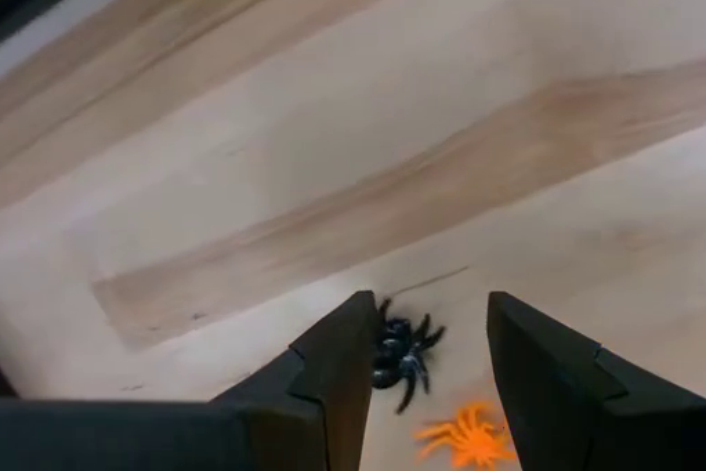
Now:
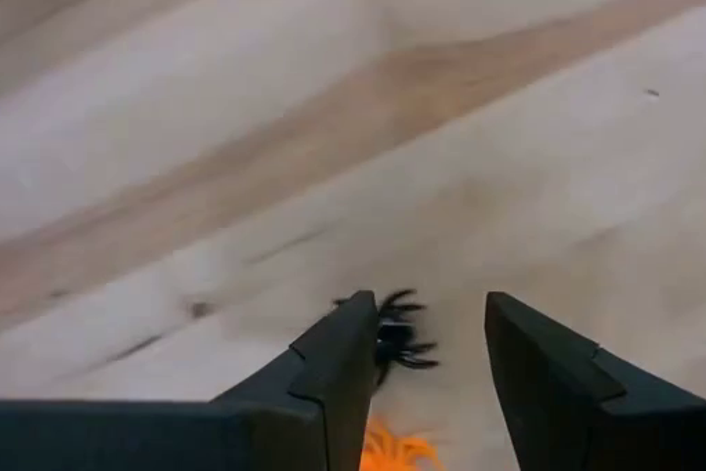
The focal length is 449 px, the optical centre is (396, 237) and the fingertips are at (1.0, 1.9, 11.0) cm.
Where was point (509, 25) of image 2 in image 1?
[687, 53]
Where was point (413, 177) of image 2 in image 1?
[556, 222]
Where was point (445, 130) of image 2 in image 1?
[593, 173]
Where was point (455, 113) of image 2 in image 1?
[606, 156]
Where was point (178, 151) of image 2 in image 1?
[315, 186]
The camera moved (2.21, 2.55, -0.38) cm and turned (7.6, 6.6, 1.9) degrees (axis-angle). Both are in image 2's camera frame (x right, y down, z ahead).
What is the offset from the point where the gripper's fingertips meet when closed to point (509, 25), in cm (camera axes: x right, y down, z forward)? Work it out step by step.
In image 1: (687, 53)
Lens distortion: small
With the camera's turn undone = (687, 53) rotated by (-7.6, -6.6, -1.9) degrees = (603, 121)
Parallax in y = 121 - 25 = 96 px
Pixels from centre = 121 - 237 = -116 px
Depth = (focal length * move down - pixels from centre * move ahead) / parallax = (449 * 2.55 - (-116) * (-0.38)) / 96 = (1144.95 - 44.08) / 96 = 1100.87 / 96 = 11.5 cm
Right of the camera = (x - centre x) * depth / focal length = (509 - 396) * 11.5 / 449 = 2.9 cm
Down from the camera = (y - centre y) * depth / focal length = (25 - 237) * 11.5 / 449 = -5.4 cm
From the fingertips = (right, down, depth) - fingertips = (2.9, -5.4, 11.5) - (1.0, 1.9, 11.0) = (1.9, -7.3, 0.5) cm
Between the fingers? no
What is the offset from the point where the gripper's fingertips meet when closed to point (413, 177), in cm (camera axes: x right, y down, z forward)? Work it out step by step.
In image 1: (556, 222)
Lens distortion: small
With the camera's turn undone = (556, 222) rotated by (-7.6, -6.6, -1.9) degrees = (501, 277)
Parallax in y = 277 - 177 = 100 px
Pixels from centre = 277 - 237 = 40 px
Depth = (focal length * move down - pixels from centre * move ahead) / parallax = (449 * 2.55 - 40 * (-0.38)) / 100 = (1144.95 - (-15.2)) / 100 = 1160.15 / 100 = 11.6 cm
Right of the camera = (x - centre x) * depth / focal length = (413 - 396) * 11.6 / 449 = 0.4 cm
Down from the camera = (y - centre y) * depth / focal length = (177 - 237) * 11.6 / 449 = -1.6 cm
From the fingertips = (right, down, depth) - fingertips = (0.4, -1.6, 11.6) - (1.0, 1.9, 11.0) = (-0.6, -3.5, 0.6) cm
Between the fingers? no
